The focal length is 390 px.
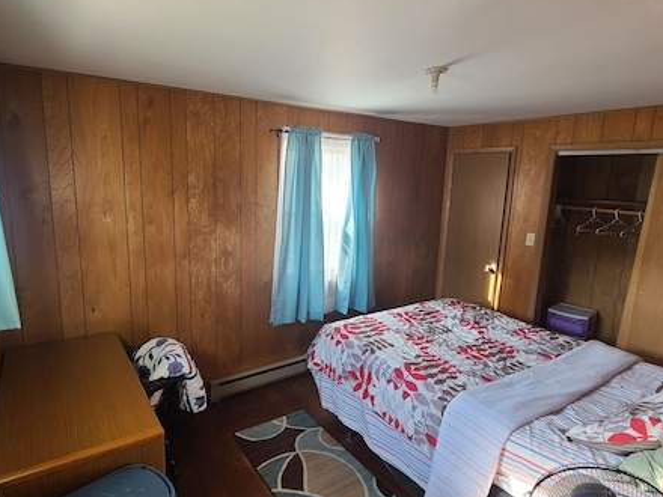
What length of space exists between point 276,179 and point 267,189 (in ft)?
0.33

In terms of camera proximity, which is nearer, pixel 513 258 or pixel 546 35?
pixel 546 35

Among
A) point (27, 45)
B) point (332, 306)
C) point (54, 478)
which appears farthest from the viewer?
point (332, 306)

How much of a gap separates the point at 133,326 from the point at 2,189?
1.05 m

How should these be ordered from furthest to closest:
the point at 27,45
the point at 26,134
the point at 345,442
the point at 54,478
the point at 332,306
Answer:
the point at 332,306 > the point at 345,442 > the point at 26,134 > the point at 27,45 > the point at 54,478

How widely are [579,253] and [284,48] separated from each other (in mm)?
3446

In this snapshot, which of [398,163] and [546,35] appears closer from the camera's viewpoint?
[546,35]

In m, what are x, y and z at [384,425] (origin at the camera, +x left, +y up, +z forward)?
(-0.28, -0.96, 2.12)

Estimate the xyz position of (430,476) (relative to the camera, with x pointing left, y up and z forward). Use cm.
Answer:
(-45, -106, 185)

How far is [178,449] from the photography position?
227cm

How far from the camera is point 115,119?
2.17m

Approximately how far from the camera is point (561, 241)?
3.86 m

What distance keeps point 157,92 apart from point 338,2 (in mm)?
1539

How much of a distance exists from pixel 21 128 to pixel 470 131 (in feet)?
11.4

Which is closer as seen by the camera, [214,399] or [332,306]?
[214,399]

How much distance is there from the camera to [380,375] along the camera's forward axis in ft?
7.19

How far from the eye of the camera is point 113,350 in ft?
6.88

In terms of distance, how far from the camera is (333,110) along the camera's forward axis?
305 centimetres

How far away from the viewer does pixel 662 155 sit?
2.81 meters

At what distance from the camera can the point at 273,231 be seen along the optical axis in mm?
2934

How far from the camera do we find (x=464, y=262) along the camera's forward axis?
151 inches

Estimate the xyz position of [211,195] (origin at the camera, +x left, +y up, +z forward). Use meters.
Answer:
(0.83, 0.37, 2.58)

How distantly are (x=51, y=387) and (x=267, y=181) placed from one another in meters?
1.79
